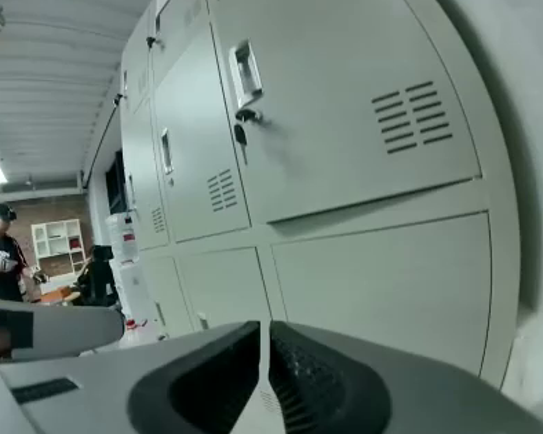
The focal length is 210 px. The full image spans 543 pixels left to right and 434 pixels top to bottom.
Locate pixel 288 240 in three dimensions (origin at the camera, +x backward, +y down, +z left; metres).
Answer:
(-0.280, 0.032, -0.023)

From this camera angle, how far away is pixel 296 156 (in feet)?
0.798

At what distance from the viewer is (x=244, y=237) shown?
32.8cm

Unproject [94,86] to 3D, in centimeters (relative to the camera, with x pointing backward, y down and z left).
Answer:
(-164.0, -146.3, 195.9)

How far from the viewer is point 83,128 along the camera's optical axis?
2166mm

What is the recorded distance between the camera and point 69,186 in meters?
3.013

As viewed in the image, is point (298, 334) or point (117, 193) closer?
point (298, 334)

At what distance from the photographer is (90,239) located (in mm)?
3145

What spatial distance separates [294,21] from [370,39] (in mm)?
114

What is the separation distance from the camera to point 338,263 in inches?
9.51

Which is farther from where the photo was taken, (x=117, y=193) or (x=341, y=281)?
(x=117, y=193)

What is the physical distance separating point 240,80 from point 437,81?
0.252 metres

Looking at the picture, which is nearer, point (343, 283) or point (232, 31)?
point (343, 283)

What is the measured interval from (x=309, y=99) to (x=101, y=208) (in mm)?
3993

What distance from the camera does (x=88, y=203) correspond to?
317.8 centimetres

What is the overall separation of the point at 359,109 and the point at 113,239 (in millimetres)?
2014

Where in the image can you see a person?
(0, 254)

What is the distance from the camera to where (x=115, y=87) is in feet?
5.738
